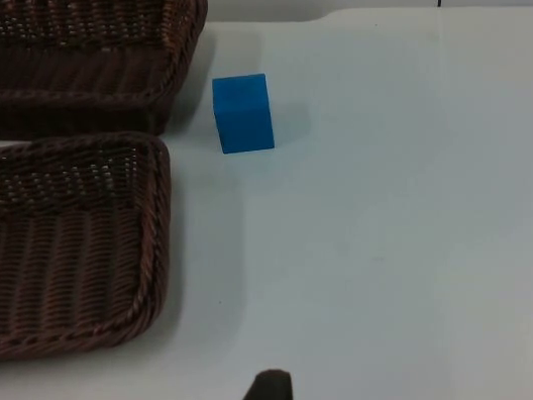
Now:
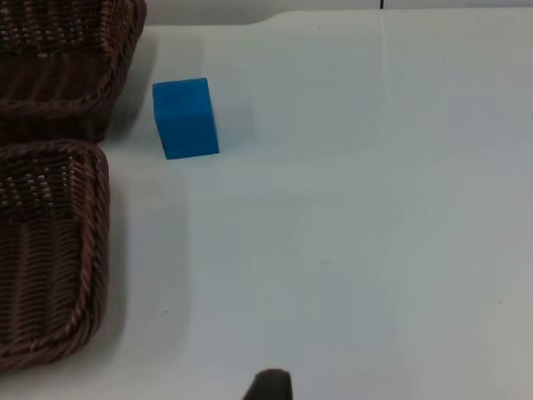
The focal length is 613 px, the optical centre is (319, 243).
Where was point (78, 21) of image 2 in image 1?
[141, 17]
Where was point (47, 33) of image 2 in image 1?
[111, 28]
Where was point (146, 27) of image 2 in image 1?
[208, 24]
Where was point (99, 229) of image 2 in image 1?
[160, 219]
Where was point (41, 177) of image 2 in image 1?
[105, 167]
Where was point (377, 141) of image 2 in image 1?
[433, 139]
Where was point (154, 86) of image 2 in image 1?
[214, 81]
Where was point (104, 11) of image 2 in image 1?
[166, 7]
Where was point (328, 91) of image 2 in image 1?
[384, 88]
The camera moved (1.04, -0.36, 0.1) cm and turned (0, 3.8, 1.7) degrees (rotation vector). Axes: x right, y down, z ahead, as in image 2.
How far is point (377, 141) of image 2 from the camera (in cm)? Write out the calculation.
In image 1: (433, 139)
Lens distortion: small
Without the rotation = (433, 139) rotated by (0, -3.8, -1.7) degrees = (388, 137)
Shift in x = 388 − 377 = 11 px
Pixels from centre = 388 − 319 = 69 px
Depth = (focal length × move right − pixels from centre × move ahead) ÷ shift = (613 × 1.04 − 69 × 0.1) ÷ 11 = (637.52 − 6.9) ÷ 11 = 630.62 ÷ 11 = 57.3 cm
